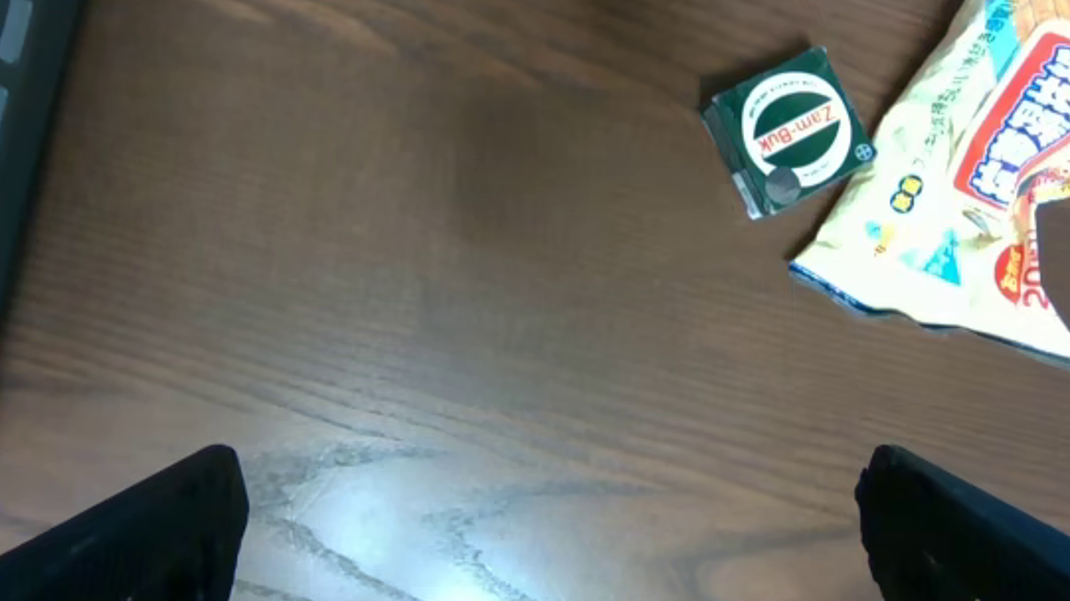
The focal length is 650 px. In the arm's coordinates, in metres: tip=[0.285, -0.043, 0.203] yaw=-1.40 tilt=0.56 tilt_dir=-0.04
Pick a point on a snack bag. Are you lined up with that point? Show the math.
Snack bag: at (997, 147)
Spot straight below the gripper: (485, 367)
Gap right in the image ~ 0.229 m
Gap up in the image ~ 0.104 m
Image right, in the arm's axes = (cos(yaw), sin(yaw)) = (cos(-1.40), sin(-1.40)) = (0.170, -0.985)
Image up, in the arm's axes = (-sin(yaw), cos(yaw)) = (0.985, 0.170)
Move = gap right * image right + gap up * image up = 0.229 * (0.170, -0.985) + 0.104 * (0.985, 0.170) = (0.141, -0.208) m
Goal = tip + move = (0.285, -0.043) + (0.141, -0.208) = (0.426, -0.251) m
Distance to move = sqrt(0.141**2 + (-0.208)**2) = 0.251 m
Lined up (within 0.02 m)? 0.251 >= 0.02, so no
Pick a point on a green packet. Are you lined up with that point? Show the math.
Green packet: at (786, 127)
Spot straight below the gripper: (485, 367)
Gap right in the image ~ 0.140 m
Gap up in the image ~ 0.115 m
Image right, in the arm's axes = (cos(yaw), sin(yaw)) = (cos(-1.40), sin(-1.40)) = (0.170, -0.985)
Image up, in the arm's axes = (-sin(yaw), cos(yaw)) = (0.985, 0.170)
Move = gap right * image right + gap up * image up = 0.140 * (0.170, -0.985) + 0.115 * (0.985, 0.170) = (0.137, -0.118) m
Goal = tip + move = (0.285, -0.043) + (0.137, -0.118) = (0.422, -0.161) m
Distance to move = sqrt(0.137**2 + (-0.118)**2) = 0.181 m
Lined up (within 0.02 m)? 0.181 >= 0.02, so no
